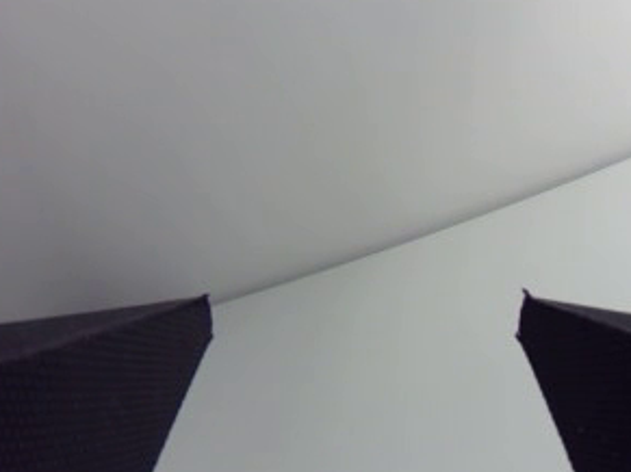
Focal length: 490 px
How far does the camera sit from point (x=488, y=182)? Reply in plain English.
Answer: Relative to the camera, point (x=488, y=182) sits at a depth of 760 millimetres.
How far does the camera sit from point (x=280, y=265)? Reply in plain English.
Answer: Relative to the camera, point (x=280, y=265) sits at a depth of 831 millimetres.
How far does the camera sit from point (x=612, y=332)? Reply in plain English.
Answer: Relative to the camera, point (x=612, y=332) sits at a depth of 71 millimetres.
